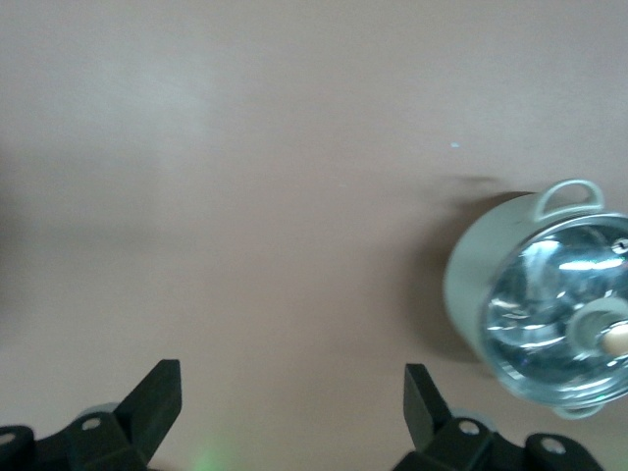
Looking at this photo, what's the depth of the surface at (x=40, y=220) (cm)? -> 54.1 centimetres
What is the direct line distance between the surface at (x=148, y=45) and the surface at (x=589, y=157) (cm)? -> 60.3 centimetres
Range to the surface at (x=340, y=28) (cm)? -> 47.6 centimetres
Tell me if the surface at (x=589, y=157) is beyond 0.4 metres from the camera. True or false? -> true
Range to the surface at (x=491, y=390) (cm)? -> 60.6 centimetres
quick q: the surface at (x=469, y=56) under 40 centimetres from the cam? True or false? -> false
